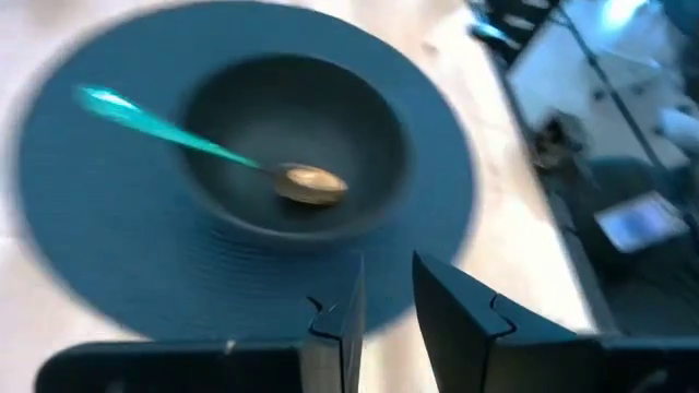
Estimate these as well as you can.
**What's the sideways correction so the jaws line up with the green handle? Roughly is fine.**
Left 5 in

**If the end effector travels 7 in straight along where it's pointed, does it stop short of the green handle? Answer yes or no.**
No

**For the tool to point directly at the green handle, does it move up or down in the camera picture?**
Up

